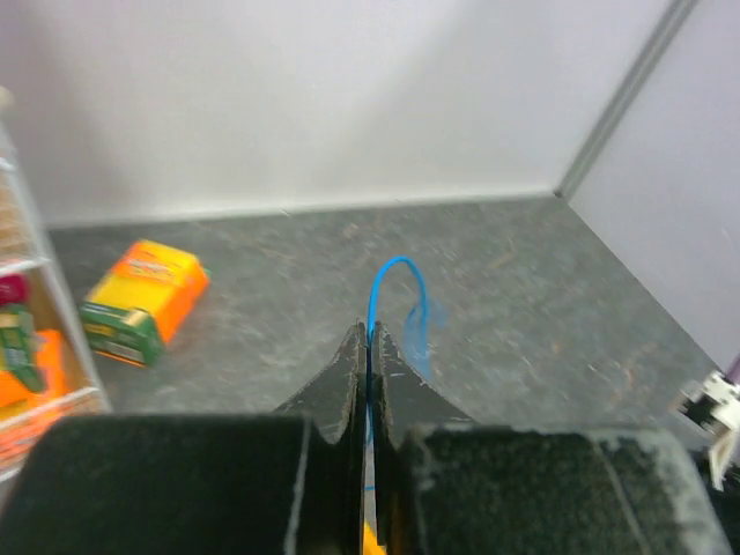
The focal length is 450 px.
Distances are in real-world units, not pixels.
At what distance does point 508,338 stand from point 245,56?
51.5cm

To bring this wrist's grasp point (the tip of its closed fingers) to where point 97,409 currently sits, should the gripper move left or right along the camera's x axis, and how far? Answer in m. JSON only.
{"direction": "left", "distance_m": 0.271}

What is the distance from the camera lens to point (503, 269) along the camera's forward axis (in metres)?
0.749

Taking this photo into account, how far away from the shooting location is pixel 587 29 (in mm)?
723

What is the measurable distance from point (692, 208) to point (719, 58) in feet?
0.757

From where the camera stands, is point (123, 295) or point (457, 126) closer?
point (123, 295)

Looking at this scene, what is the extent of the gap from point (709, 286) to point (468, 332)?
1.424 feet

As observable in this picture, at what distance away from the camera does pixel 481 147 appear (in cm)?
82.4

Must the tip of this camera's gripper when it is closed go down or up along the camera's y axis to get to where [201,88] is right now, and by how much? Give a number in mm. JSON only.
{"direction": "up", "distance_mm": 263}

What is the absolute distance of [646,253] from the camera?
83.3 centimetres

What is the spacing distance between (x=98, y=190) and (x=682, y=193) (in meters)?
0.917

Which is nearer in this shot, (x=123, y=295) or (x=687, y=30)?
(x=123, y=295)

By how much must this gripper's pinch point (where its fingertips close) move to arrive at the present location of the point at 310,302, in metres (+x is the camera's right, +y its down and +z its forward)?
(-0.088, 0.013, 0.465)

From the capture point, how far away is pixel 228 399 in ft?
1.630

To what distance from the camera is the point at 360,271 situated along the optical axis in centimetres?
67.5

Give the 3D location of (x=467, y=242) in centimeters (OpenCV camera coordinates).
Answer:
(15.5, -6.2, 77.8)

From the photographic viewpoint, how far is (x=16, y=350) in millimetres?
380

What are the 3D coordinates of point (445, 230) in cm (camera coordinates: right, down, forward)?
(11.9, -8.3, 78.8)

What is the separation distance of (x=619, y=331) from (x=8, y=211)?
0.757m

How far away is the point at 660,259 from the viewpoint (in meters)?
0.808

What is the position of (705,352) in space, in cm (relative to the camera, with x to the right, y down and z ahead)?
(54.0, 12.1, 73.7)

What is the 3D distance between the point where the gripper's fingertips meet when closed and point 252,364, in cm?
41.7

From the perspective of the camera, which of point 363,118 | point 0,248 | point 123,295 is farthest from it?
point 363,118

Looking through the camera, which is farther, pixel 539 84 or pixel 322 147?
pixel 539 84

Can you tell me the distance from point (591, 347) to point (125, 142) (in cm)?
71.2

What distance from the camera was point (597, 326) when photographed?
0.706 metres

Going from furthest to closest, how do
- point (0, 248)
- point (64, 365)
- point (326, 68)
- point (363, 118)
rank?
point (363, 118) → point (326, 68) → point (64, 365) → point (0, 248)
